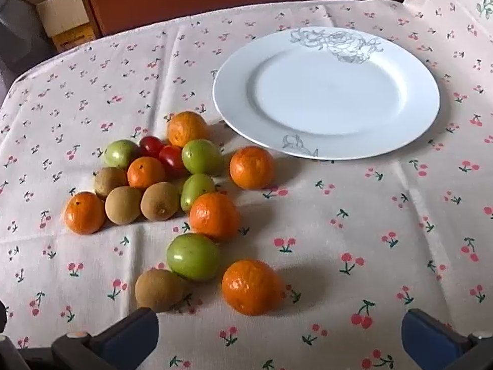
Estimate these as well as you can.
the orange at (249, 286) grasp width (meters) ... 0.034
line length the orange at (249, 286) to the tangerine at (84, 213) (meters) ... 0.141
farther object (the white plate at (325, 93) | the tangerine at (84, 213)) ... white plate
